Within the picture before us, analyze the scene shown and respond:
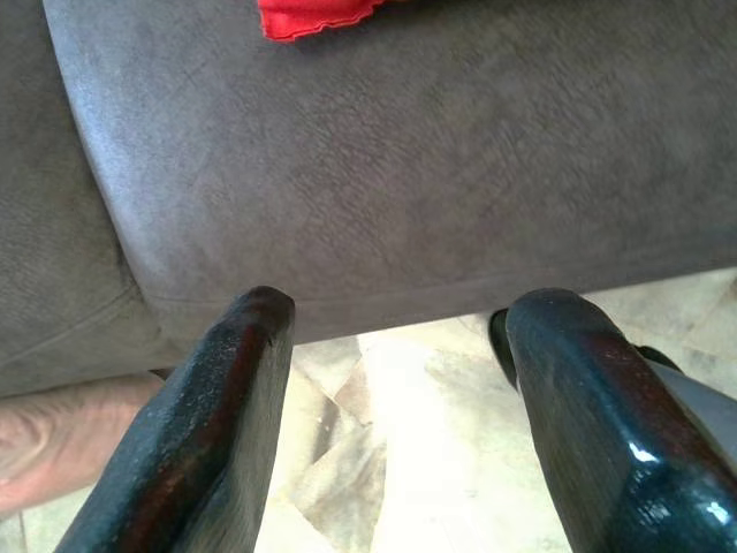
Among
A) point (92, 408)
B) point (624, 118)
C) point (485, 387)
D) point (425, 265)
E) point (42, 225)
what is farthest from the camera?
point (485, 387)

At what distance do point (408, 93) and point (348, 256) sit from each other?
3.14 inches

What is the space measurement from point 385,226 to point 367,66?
0.069 m

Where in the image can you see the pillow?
[308,17]

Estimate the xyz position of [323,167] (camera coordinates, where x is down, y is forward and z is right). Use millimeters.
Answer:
(-48, 213, -22)

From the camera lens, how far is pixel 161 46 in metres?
0.223

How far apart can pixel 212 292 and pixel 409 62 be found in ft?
0.503

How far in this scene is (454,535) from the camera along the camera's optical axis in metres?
0.644

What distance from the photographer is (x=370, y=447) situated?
67.8cm

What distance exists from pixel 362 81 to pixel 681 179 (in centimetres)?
13.7

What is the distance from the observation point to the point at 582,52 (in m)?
0.181

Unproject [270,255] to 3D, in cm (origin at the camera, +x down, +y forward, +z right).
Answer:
(-1.0, 23.8, -5.1)

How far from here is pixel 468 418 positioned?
64.1 cm

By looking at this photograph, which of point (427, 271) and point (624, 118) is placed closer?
point (624, 118)

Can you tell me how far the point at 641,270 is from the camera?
0.731ft

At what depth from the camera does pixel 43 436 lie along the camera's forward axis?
1.623 feet

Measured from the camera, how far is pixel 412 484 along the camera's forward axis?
0.661 meters

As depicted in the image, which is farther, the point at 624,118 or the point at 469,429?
the point at 469,429
